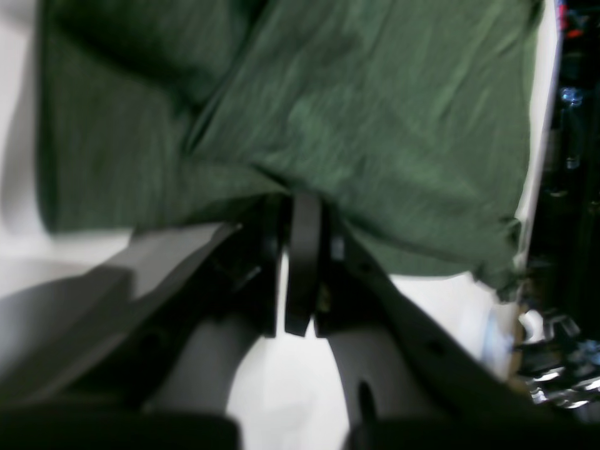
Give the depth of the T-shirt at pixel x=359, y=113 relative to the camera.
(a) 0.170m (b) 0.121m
(a) 0.170m

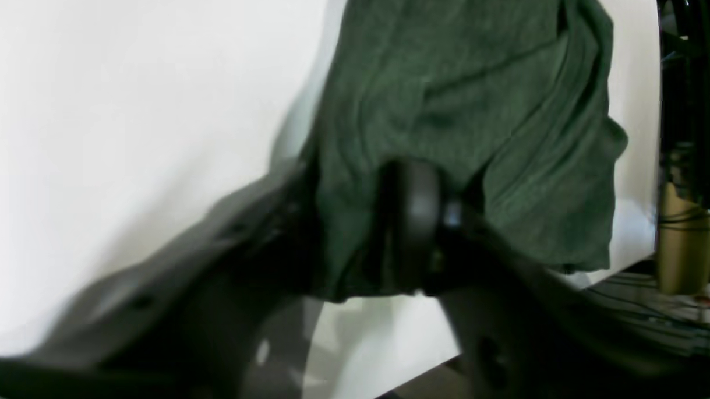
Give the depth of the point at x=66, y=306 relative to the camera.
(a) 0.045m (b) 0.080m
(b) 0.080m

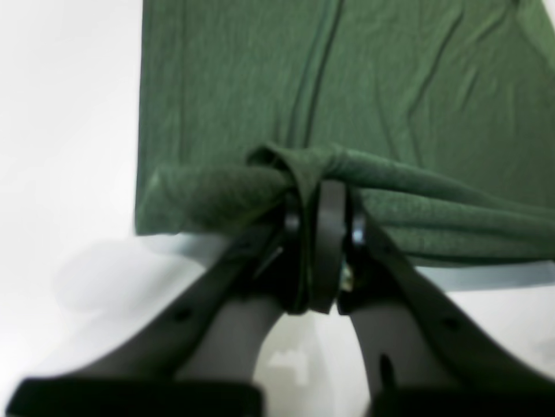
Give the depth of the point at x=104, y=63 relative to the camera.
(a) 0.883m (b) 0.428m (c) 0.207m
(c) 0.207m

